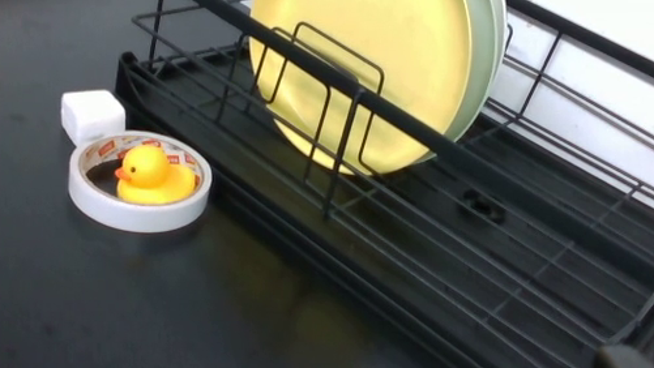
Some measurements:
**To blur out the part of the rack at (525, 249) for privacy, which half of the image can stay sharp, left or right? Format: JSON**
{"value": "left"}

**After turning this image 90 degrees to the right, is the tape roll in the bottom or top half? Format: JSON**
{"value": "top"}

